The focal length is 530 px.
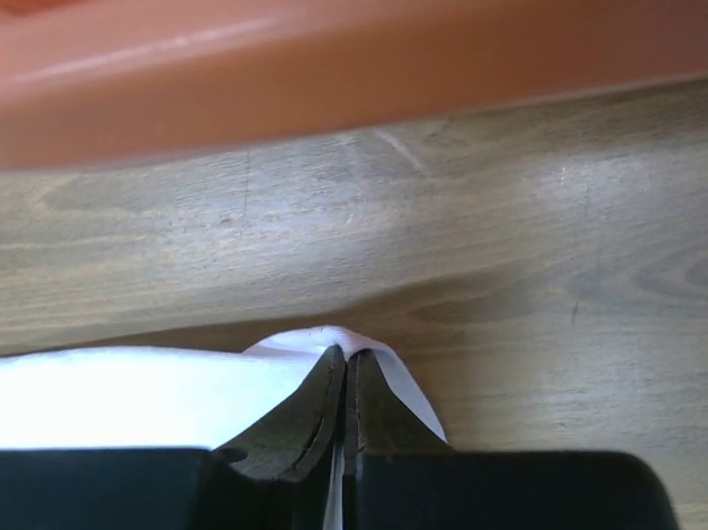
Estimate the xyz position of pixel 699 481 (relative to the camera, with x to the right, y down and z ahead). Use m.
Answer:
(0.128, 0.080, 0.186)

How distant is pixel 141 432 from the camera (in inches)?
9.64

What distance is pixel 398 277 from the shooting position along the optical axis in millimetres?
203

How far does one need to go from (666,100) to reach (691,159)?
22mm

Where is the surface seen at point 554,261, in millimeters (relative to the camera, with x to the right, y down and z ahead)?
(73, -1, 188)

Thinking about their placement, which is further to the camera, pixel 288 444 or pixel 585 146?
pixel 585 146

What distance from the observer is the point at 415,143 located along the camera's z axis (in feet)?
0.639

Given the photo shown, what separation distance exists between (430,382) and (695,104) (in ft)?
0.440

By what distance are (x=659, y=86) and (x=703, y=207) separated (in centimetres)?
4.3

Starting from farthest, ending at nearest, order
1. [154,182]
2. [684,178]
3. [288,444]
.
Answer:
[154,182]
[684,178]
[288,444]

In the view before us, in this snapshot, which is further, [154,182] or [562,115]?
[154,182]

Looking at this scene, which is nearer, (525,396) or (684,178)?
(684,178)

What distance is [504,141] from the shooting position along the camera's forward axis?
187mm

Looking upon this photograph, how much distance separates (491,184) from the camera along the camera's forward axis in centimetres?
19.0

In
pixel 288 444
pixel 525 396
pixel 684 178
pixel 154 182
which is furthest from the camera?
pixel 154 182

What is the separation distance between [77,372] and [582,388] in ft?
0.735

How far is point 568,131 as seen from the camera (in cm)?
18.1

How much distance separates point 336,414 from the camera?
3.73 inches

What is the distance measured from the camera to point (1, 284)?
252 mm

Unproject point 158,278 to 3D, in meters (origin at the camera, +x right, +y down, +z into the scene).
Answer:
(-0.085, 0.006, 0.230)

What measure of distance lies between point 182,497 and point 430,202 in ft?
0.569

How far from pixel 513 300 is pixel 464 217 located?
0.036 metres

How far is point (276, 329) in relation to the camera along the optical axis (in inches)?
8.65
